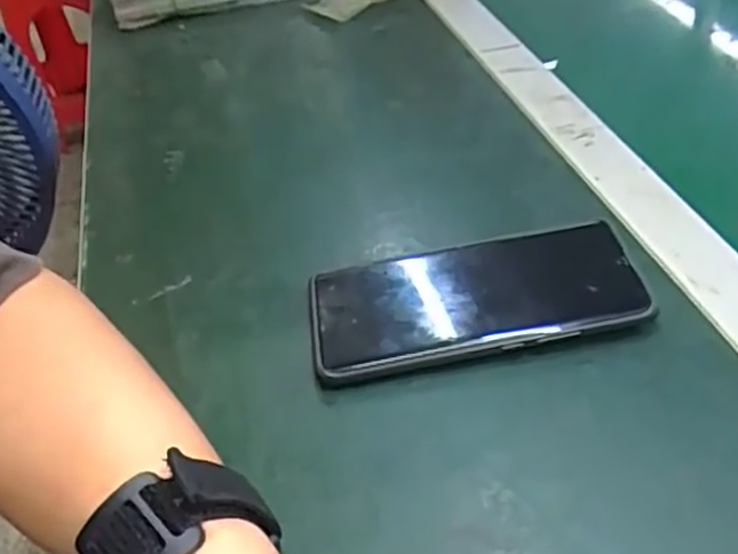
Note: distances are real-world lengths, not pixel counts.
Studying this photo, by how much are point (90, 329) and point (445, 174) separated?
260mm

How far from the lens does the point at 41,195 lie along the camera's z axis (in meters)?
0.543

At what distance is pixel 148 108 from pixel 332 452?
1.185 ft

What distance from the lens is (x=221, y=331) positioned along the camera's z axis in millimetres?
375

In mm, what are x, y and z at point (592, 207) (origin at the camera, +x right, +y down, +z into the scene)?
(124, -38, 402)

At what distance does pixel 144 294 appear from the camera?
1.349 ft

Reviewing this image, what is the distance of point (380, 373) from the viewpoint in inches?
13.44

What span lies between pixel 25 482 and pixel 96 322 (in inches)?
2.69

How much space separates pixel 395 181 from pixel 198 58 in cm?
23.5

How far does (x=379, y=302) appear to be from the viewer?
1.201ft

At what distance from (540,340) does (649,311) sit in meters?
0.053

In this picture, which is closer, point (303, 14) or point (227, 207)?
point (227, 207)

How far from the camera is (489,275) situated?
369mm

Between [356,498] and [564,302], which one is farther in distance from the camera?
[564,302]

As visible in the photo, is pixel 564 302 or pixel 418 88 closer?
pixel 564 302

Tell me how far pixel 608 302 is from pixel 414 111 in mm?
253

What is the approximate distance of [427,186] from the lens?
48.3 centimetres

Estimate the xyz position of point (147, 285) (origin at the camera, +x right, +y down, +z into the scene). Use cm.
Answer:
(-12.2, 0.5, 41.6)

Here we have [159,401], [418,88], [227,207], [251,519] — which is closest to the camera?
[251,519]

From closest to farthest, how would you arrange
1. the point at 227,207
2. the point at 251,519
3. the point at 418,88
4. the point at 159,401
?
the point at 251,519 → the point at 159,401 → the point at 227,207 → the point at 418,88

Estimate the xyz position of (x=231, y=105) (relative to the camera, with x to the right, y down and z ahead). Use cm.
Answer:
(-10.3, -12.9, 56.4)

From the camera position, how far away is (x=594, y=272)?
1.178 feet

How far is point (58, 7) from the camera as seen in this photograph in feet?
5.433
